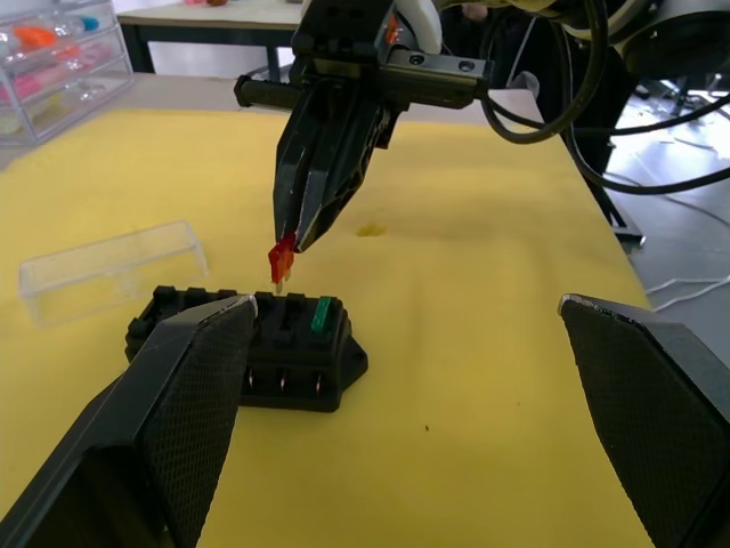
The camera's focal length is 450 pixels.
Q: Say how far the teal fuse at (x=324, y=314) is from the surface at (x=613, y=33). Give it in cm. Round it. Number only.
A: 25
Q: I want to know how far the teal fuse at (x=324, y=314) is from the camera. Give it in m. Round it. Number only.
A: 0.18
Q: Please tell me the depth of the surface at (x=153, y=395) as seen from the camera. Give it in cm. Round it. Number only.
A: 6
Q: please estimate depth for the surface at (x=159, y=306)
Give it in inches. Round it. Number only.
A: 8
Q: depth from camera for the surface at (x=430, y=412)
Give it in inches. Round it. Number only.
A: 7
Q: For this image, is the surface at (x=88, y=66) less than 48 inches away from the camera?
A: Yes.
